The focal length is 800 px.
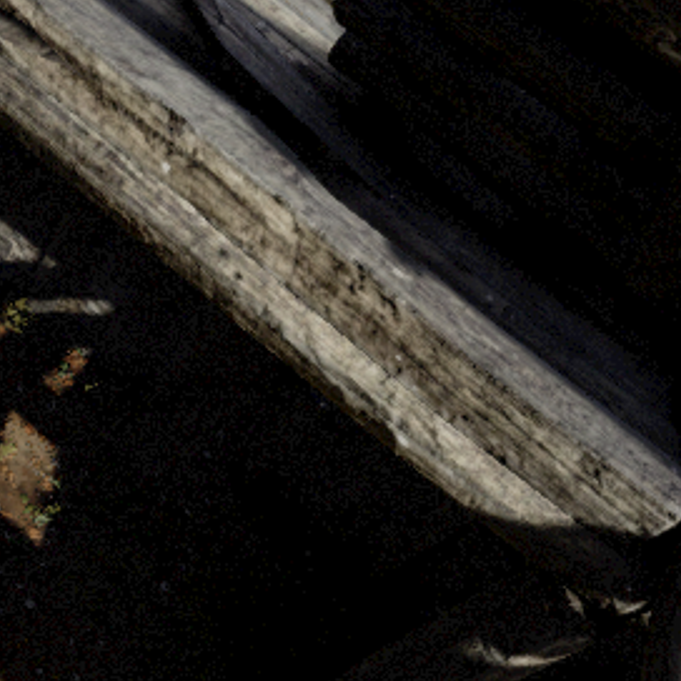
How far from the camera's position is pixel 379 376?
4164 mm

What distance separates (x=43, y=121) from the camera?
13.6 ft

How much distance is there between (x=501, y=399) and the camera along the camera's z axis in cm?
397

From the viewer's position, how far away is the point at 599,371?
4.62 meters

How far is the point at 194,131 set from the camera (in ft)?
12.8

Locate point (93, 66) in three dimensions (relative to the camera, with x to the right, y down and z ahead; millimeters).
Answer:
(-1248, -1374, 3908)

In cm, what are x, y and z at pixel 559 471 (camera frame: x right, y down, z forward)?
(106, 65, 410)

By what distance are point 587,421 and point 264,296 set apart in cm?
172

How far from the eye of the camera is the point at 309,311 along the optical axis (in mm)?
4155

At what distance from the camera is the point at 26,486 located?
313 inches

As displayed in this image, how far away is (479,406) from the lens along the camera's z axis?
159 inches

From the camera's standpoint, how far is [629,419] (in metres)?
4.47

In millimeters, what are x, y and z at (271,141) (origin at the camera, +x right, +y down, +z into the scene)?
(-370, -1019, 4098)
